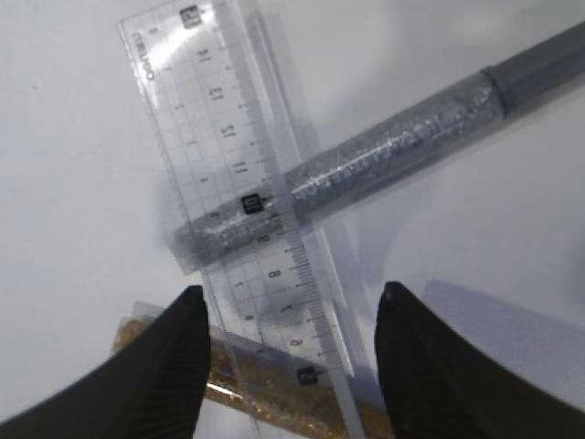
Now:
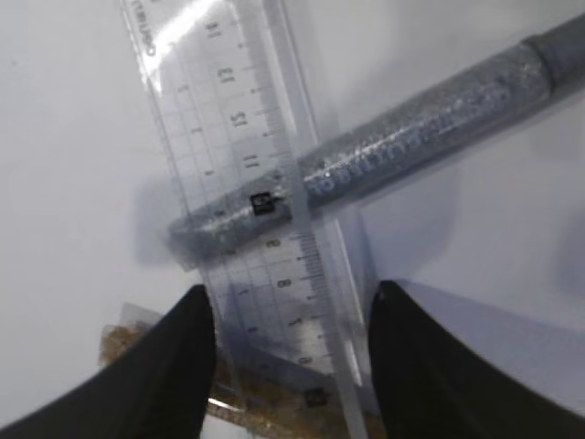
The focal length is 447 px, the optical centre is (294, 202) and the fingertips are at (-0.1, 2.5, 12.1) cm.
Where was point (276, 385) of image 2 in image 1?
[271, 366]
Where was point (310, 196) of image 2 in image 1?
[295, 199]
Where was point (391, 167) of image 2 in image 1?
[368, 176]
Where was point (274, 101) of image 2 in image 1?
[259, 114]
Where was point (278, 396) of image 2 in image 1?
[273, 376]
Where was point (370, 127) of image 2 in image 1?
[349, 142]
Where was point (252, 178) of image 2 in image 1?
[242, 184]
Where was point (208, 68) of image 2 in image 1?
[201, 88]
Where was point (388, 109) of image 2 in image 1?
[365, 126]
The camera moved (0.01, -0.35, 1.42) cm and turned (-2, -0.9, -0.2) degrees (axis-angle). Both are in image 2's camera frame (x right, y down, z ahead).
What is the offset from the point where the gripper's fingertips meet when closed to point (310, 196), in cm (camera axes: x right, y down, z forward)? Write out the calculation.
Same point in image 1: (295, 199)
Lens distortion: small
Without the rotation = (295, 199) rotated by (2, 0.9, 0.2) degrees = (302, 183)
Disparity in y = 183 - 196 = -13 px
Pixels from centre = 183 - 202 = -19 px
Depth = (focal length × move down - pixels from centre × move ahead) / disparity = (447 × (-0.35) - (-19) × 1.42) / (-13) = (-156.45 - (-26.98)) / (-13) = -129.47 / (-13) = 10.0 cm
Right of the camera = (x - centre x) × depth / focal length = (310 - 294) × 10.0 / 447 = 0.4 cm
Down from the camera = (y - centre y) × depth / focal length = (196 - 202) × 10.0 / 447 = -0.1 cm
Offset = (right, down, depth) - fingertips = (0.4, -0.1, 10.0) - (-0.1, 2.5, 12.1) = (0.5, -2.6, -2.1) cm
Between the fingers? no
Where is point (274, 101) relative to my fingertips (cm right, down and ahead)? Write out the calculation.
Same point in image 1: (259, 114)
Lens distortion: small
Without the rotation = (259, 114) rotated by (2, 0.9, 0.2) degrees = (266, 98)
Disparity in x = 266 - 274 = -8 px, too small to triangulate
Estimated depth ≈ 11.3 cm
Right of the camera = (x - centre x) × depth / focal length = (274 - 294) × 11.3 / 447 = -0.5 cm
Down from the camera = (y - centre y) × depth / focal length = (101 - 202) × 11.3 / 447 = -2.6 cm
Offset = (right, down, depth) - fingertips = (-0.5, -2.6, 11.3) - (-0.1, 2.5, 12.1) = (-0.4, -5.1, -0.8) cm
Between the fingers? no
